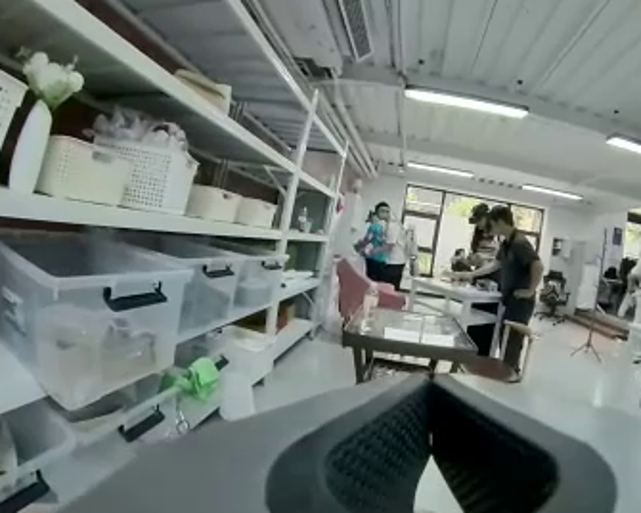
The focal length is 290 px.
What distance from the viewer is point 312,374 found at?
2171mm

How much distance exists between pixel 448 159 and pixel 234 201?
13.066 feet

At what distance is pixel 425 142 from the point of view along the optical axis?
4302mm

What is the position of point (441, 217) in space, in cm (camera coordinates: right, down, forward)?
(202.5, -67.1, 460.6)

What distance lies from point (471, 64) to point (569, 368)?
3.413 metres

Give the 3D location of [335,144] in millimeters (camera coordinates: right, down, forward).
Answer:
(101, -982, 2481)

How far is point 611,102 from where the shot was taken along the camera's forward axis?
1669 millimetres

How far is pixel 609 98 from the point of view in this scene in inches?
64.43

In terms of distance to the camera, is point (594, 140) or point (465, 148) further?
point (465, 148)

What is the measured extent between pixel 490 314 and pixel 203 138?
7.949 ft

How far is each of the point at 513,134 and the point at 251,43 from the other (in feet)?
11.805

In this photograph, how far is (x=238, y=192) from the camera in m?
2.359

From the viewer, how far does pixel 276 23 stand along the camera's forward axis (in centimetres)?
193.9

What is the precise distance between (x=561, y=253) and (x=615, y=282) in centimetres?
111.3

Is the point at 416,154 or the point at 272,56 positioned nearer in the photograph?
the point at 272,56

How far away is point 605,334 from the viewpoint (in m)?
3.237

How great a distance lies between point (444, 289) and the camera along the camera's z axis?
221.0 centimetres

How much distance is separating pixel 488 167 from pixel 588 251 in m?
2.324

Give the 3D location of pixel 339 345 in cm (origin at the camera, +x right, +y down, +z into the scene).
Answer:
(16.0, 86.3, 281.0)

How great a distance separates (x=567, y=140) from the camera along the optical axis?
2706 mm

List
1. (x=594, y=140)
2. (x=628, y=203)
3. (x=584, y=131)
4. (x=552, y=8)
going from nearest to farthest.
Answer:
(x=552, y=8)
(x=584, y=131)
(x=594, y=140)
(x=628, y=203)

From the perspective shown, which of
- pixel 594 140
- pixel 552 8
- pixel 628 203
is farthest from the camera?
pixel 628 203

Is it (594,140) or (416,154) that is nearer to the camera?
(594,140)
